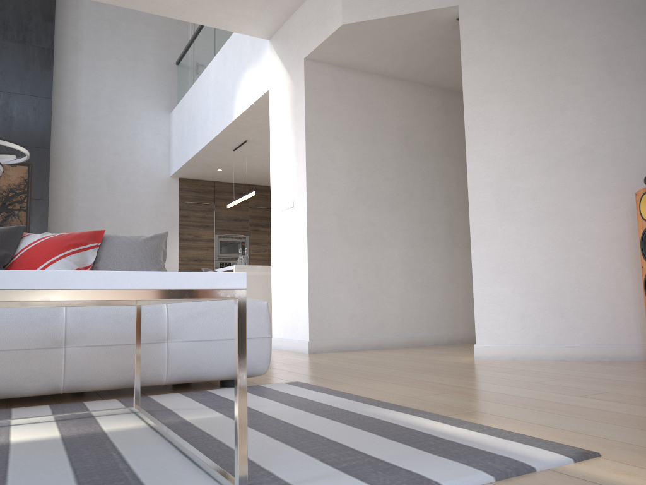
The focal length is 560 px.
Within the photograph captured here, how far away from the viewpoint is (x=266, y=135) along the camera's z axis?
6942 mm

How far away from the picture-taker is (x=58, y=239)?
2.95 metres

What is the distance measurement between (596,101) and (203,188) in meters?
6.73

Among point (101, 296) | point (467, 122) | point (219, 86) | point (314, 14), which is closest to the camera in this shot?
point (101, 296)

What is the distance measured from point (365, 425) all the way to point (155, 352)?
1.13 m

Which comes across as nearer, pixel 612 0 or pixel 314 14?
pixel 612 0

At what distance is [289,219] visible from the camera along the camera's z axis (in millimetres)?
4964

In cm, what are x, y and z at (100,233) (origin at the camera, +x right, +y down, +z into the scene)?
(-125, -5, 314)

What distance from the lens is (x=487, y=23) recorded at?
12.9ft

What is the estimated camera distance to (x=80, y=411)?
2043 mm

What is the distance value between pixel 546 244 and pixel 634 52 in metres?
1.37

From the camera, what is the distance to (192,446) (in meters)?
1.41

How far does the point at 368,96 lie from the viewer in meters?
5.10

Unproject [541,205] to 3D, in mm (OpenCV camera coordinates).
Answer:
(1450, -245, 3711)

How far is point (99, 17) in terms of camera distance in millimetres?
8743

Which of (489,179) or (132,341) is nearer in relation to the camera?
(132,341)

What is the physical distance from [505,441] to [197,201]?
8196 mm

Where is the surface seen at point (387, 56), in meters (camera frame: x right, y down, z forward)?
(0.56, -1.60, 4.81)

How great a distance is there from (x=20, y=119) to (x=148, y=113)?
6.15 ft

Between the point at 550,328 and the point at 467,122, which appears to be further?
the point at 467,122

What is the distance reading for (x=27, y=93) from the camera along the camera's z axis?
784 cm

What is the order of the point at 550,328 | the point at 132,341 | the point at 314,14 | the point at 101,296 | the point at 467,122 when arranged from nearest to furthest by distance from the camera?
the point at 101,296
the point at 132,341
the point at 550,328
the point at 467,122
the point at 314,14

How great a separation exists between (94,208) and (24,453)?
7.51m
